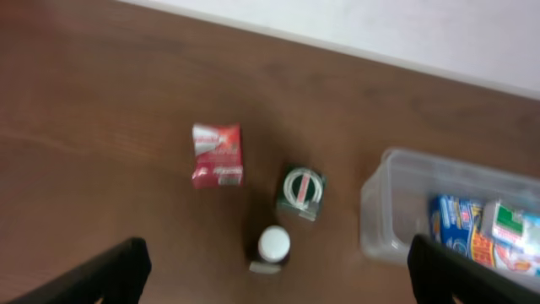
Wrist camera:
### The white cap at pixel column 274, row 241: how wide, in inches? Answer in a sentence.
The white cap at pixel column 274, row 241 has a width of 1.2 in.

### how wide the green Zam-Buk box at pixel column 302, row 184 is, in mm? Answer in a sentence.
Side to side, the width of the green Zam-Buk box at pixel column 302, row 184 is about 63 mm.

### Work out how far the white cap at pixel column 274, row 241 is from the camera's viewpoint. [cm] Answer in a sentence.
The distance between the lens and the white cap at pixel column 274, row 241 is 26.9 cm.

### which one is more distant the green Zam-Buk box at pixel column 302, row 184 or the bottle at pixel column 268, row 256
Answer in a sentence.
In this photo, of the green Zam-Buk box at pixel column 302, row 184 and the bottle at pixel column 268, row 256, the more distant one is the green Zam-Buk box.

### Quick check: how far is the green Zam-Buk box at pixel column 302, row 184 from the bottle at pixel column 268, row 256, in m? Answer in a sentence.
As the crow flies, the green Zam-Buk box at pixel column 302, row 184 to the bottle at pixel column 268, row 256 is 0.149 m.

